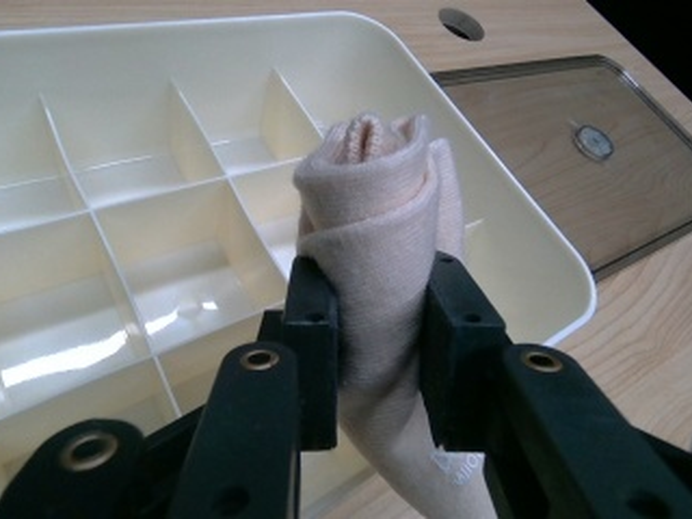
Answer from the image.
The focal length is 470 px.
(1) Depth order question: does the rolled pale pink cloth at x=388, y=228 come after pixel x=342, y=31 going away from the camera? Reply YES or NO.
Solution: NO
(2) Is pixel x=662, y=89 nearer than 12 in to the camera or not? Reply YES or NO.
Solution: NO
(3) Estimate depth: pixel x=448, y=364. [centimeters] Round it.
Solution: 7
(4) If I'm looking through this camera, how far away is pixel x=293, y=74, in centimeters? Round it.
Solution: 26
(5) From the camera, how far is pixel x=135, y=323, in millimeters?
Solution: 168
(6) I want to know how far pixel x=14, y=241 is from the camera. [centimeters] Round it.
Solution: 16
